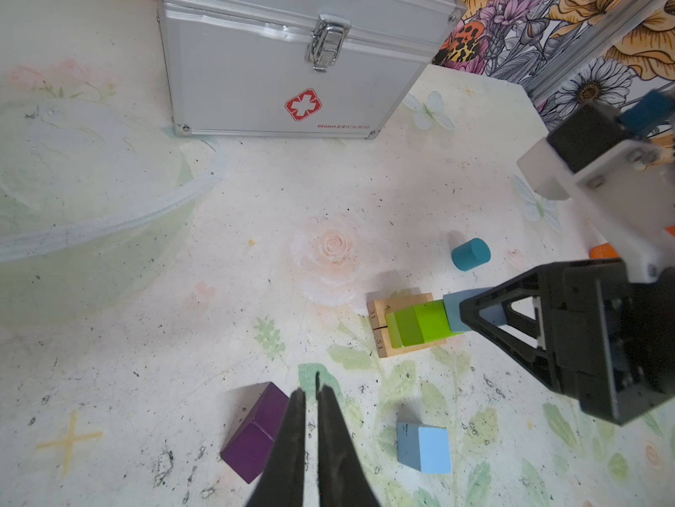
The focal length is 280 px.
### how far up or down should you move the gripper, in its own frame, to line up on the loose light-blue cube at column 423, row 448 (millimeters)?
down by 151 mm

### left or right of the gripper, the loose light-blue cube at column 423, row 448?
right

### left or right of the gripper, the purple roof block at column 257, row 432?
left

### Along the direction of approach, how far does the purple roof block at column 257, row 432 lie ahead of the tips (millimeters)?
59 mm

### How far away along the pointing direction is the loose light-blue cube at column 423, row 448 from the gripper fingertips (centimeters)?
7.3 cm

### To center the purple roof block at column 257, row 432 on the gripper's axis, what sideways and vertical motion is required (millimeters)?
left by 37 mm / down by 107 mm

